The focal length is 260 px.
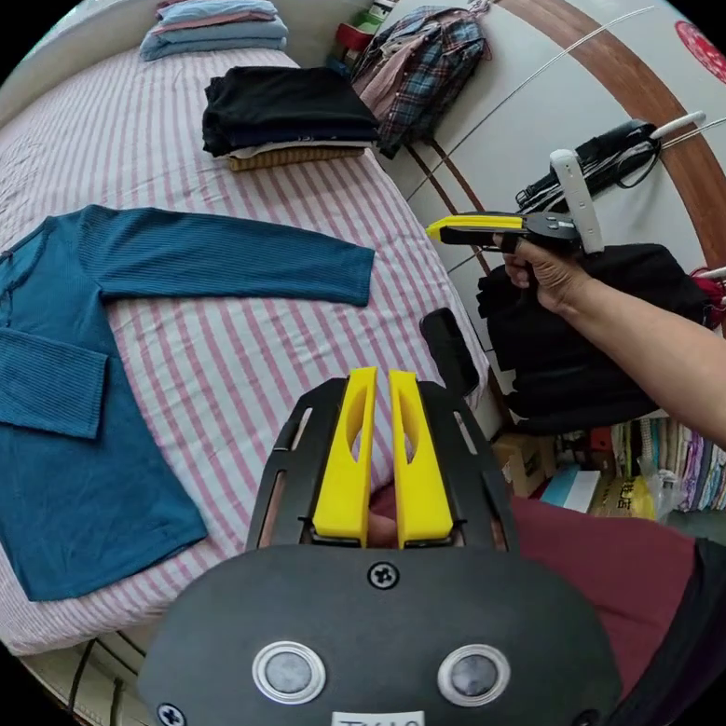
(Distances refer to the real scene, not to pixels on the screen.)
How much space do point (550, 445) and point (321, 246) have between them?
175.6 cm

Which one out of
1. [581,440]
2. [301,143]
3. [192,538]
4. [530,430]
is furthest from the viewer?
[581,440]

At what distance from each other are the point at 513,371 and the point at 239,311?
4.534 feet

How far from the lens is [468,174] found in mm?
1044

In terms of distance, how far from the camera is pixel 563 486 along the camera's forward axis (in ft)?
4.044

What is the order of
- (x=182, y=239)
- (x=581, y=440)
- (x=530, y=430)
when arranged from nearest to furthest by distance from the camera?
(x=182, y=239) → (x=530, y=430) → (x=581, y=440)

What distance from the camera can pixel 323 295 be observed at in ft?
1.597

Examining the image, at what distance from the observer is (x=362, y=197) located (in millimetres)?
572

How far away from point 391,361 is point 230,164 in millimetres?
576

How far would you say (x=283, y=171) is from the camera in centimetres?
51.2

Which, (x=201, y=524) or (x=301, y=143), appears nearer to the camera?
(x=201, y=524)

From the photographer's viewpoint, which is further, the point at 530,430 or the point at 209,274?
the point at 530,430

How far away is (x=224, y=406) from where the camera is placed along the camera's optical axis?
392mm

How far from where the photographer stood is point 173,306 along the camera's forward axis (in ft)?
1.263

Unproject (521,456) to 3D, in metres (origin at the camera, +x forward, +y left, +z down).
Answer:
(1.307, -0.927, 0.544)

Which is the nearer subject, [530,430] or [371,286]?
[371,286]

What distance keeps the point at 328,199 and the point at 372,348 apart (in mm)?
359

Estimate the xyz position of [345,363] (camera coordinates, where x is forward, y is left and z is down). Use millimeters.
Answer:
(485, 33, 1)

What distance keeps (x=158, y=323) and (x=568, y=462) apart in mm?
2143

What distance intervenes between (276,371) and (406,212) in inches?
20.18

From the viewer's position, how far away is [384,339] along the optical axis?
0.530 metres

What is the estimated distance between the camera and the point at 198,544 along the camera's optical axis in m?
0.315

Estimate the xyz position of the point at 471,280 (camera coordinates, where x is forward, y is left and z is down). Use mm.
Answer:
(1317, -583, -456)
